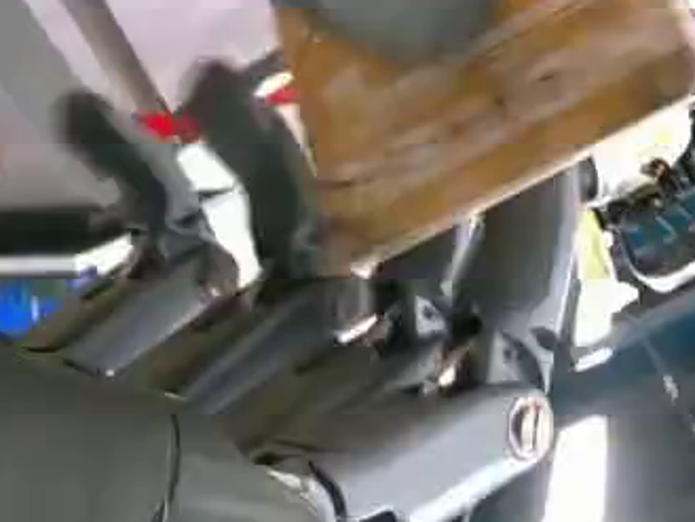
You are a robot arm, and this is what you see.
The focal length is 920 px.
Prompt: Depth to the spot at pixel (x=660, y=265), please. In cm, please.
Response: Close to 204.8 centimetres.

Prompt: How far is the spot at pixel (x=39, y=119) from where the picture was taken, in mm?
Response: I'd say 1316 millimetres.

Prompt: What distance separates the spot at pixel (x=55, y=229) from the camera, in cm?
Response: Its depth is about 128.6 centimetres.

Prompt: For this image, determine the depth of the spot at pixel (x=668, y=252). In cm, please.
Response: Close to 204.2 centimetres.

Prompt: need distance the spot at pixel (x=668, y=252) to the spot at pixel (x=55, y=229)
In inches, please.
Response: The distance is about 53.5 inches.

